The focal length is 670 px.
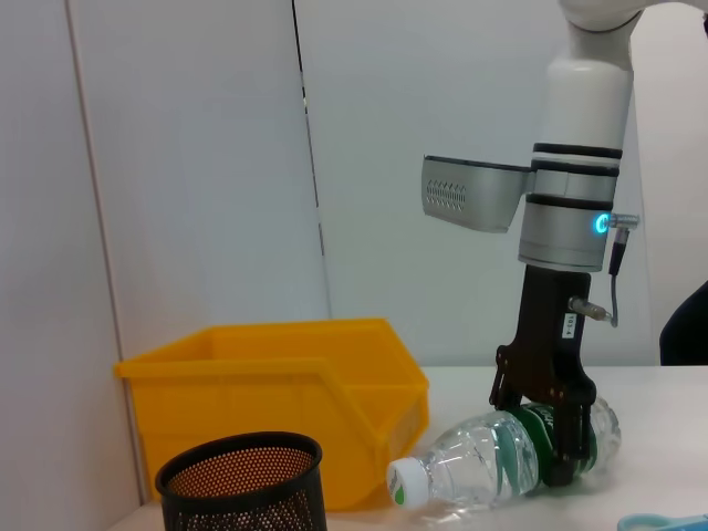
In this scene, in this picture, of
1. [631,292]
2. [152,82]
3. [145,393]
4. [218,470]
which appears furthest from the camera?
[631,292]

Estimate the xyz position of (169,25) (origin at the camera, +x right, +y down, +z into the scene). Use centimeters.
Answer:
(-16.6, -22.9, 64.0)

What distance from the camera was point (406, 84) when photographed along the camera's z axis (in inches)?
33.63

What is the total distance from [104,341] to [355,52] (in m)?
0.514

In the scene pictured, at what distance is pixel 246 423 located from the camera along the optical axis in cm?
50.8

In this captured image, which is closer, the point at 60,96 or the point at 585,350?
the point at 60,96

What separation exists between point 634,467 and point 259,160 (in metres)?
0.497

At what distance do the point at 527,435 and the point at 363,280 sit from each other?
45.2 cm

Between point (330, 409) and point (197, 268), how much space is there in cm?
24.1

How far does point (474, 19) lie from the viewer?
81.8 cm

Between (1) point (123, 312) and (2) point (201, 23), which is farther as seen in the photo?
(2) point (201, 23)

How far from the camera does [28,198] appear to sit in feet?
1.561

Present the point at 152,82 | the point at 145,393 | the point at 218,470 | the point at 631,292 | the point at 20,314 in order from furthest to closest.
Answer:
the point at 631,292, the point at 152,82, the point at 145,393, the point at 20,314, the point at 218,470

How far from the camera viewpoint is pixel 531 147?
0.818 meters

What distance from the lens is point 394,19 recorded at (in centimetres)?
84.7

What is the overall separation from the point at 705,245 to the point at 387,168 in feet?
4.320

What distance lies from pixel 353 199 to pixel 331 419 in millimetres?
463

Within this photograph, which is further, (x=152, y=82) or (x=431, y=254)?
(x=431, y=254)

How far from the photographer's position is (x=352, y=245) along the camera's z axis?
907 millimetres

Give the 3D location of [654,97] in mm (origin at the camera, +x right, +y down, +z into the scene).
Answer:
(831, -461, 1838)

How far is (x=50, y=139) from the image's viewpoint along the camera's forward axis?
0.497 m

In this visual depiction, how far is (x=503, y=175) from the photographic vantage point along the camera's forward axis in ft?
1.453

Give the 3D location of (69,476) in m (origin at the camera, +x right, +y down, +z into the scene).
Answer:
(-0.200, 0.151, 0.493)
